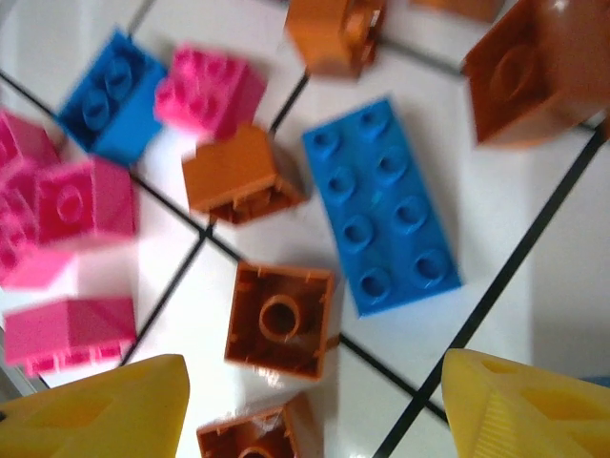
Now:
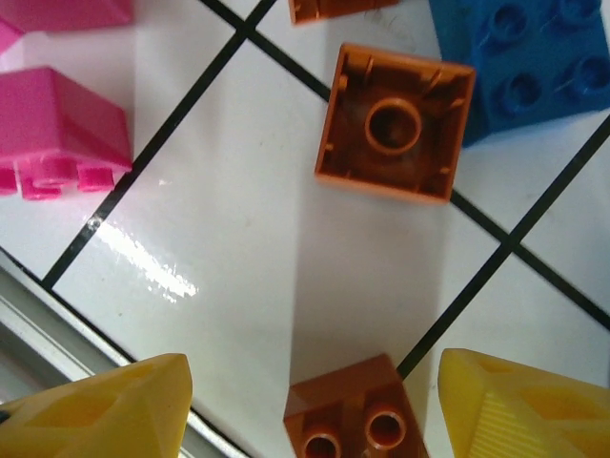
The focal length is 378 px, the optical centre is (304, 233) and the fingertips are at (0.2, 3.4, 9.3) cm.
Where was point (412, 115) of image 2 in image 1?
[291, 309]
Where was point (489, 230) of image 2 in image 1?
[402, 386]
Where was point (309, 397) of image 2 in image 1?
out of view
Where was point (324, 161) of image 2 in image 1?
[230, 348]
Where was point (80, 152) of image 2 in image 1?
[91, 342]
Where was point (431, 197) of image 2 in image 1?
[305, 376]
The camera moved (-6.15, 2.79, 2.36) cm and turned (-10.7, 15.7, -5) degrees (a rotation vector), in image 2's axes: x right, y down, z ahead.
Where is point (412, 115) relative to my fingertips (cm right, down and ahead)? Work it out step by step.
Match in image 1: (291, 309)
Lens distortion: small
With the camera's turn undone = (291, 309) rotated by (10.7, -15.7, 5) degrees = (181, 233)
Disparity in x = 181 - 412 = -231 px
Pixels from centre = 181 - 304 = -123 px
Depth = (focal length * move right - pixels from centre * move ahead) / disparity = (378 * (-6.15) - (-123) * 2.36) / (-231) = (-2324.7 - (-290.28)) / (-231) = -2034.42 / (-231) = 8.8 cm
Right of the camera = (x - centre x) * depth / focal length = (412 - 304) * 8.8 / 378 = 2.5 cm
Down from the camera = (y - centre y) * depth / focal length = (115 - 233) * 8.8 / 378 = -2.7 cm
Offset = (right, down, depth) - fingertips = (2.5, -2.7, 8.8) - (0.2, 3.4, 9.3) = (2.3, -6.1, -0.5) cm
Would closing now pinch that exact spot? no
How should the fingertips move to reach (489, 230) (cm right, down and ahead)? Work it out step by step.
Match in image 1: (402, 386)
Lens distortion: small
With the camera's turn undone = (402, 386) rotated by (10.7, -15.7, 5) degrees = (284, 308)
Disparity in x = 284 - 489 = -205 px
Pixels from centre = 284 - 304 = -20 px
Depth = (focal length * move right - pixels from centre * move ahead) / disparity = (378 * (-6.15) - (-20) * 2.36) / (-205) = (-2324.7 - (-47.2)) / (-205) = -2277.5 / (-205) = 11.1 cm
Right of the camera = (x - centre x) * depth / focal length = (489 - 304) * 11.1 / 378 = 5.4 cm
Down from the camera = (y - centre y) * depth / focal length = (230 - 233) * 11.1 / 378 = -0.1 cm
Offset = (right, down, depth) - fingertips = (5.4, -0.1, 11.1) - (0.2, 3.4, 9.3) = (5.2, -3.5, 1.8) cm
Would closing now pinch that exact spot? no
